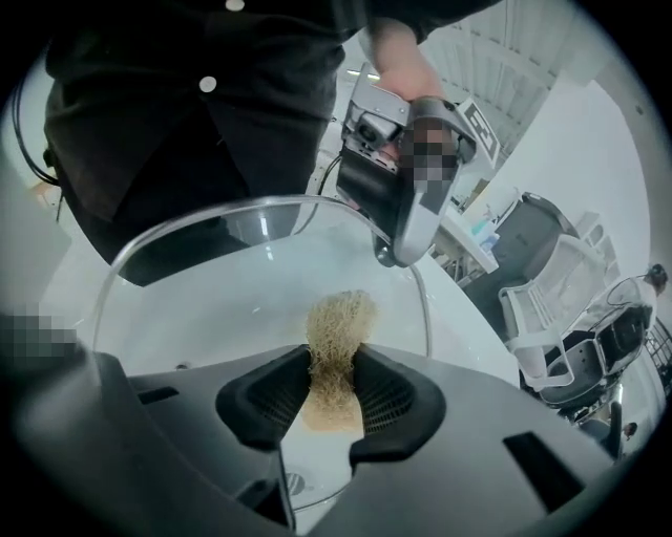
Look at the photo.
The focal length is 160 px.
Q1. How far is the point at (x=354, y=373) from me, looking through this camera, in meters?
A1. Roughly 0.093 meters

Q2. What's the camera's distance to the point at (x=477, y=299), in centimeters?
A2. Roughly 91.8 centimeters

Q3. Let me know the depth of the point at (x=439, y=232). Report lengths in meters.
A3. Roughly 0.667 meters

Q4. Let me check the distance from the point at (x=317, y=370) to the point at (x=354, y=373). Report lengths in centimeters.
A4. Roughly 2.4 centimeters

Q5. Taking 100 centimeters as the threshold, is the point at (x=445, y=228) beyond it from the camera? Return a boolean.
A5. False

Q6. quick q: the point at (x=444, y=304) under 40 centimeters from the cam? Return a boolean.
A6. True

